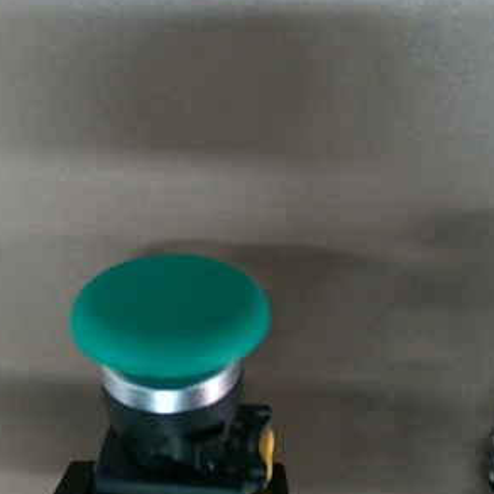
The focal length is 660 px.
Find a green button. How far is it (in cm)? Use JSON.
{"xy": [171, 317], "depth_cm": 12.4}
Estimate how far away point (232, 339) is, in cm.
12.1
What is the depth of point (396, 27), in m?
0.140
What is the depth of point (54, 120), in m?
0.154
